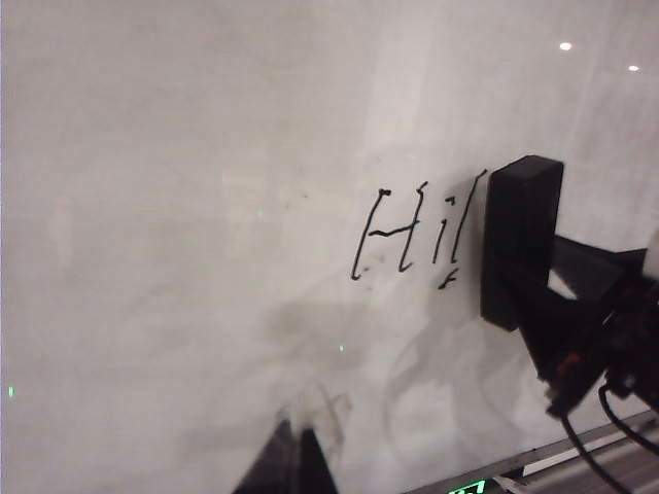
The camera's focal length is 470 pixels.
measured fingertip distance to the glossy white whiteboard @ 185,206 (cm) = 20.0
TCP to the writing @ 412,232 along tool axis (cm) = 24.6
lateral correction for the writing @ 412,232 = right
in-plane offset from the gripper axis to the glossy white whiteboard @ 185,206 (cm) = left: 8.0, then down: 3.0
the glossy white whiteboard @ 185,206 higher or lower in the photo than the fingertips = higher
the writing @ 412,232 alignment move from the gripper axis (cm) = right: 6.2, then down: 7.9
